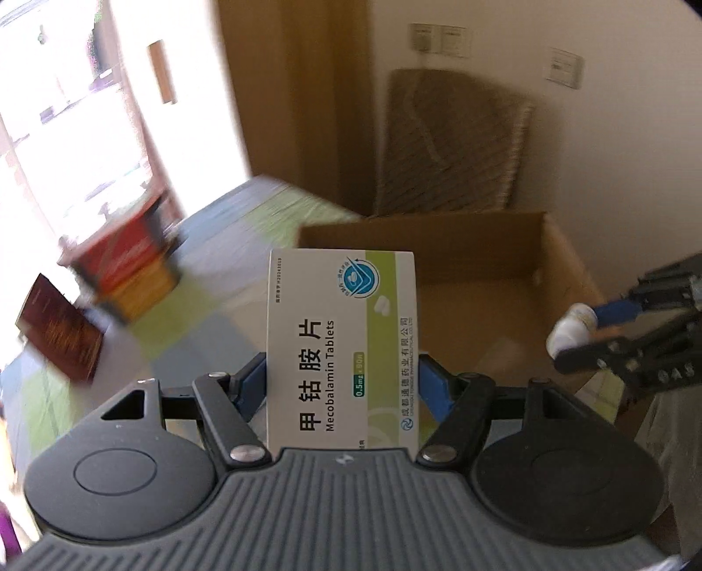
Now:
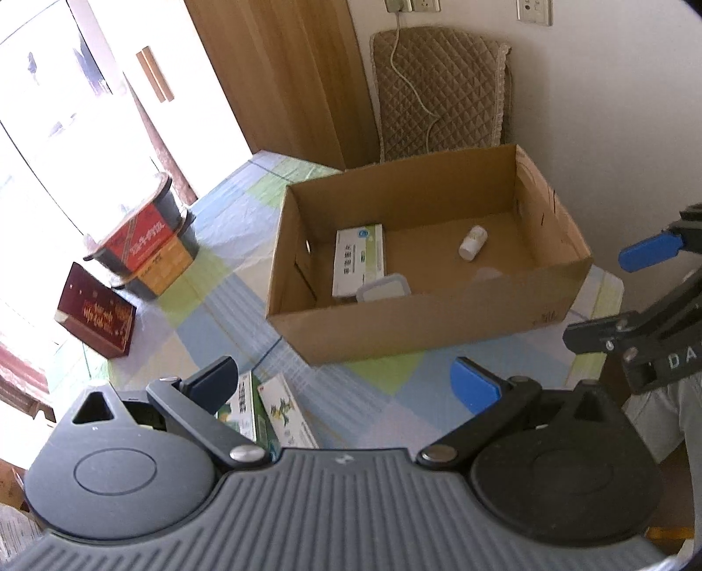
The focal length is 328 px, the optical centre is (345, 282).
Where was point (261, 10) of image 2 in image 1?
[287, 23]
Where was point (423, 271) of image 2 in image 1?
[435, 335]
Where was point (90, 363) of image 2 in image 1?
[50, 384]
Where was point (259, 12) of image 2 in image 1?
[284, 25]
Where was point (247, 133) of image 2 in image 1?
[249, 152]
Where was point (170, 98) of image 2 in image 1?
[173, 100]
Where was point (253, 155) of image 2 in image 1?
[253, 177]
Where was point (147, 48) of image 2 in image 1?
[161, 43]
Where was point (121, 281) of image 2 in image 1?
[94, 297]
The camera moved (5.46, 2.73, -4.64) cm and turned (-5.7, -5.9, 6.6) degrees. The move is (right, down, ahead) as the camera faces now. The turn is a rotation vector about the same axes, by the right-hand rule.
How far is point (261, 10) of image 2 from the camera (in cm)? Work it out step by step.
Same point in image 1: (287, 23)
Lens distortion: too large to triangulate
Depth ≈ 57.5 cm
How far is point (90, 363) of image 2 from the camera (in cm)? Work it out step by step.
Same point in image 1: (50, 384)
Lens distortion: too large to triangulate
Depth ≈ 49.5 cm
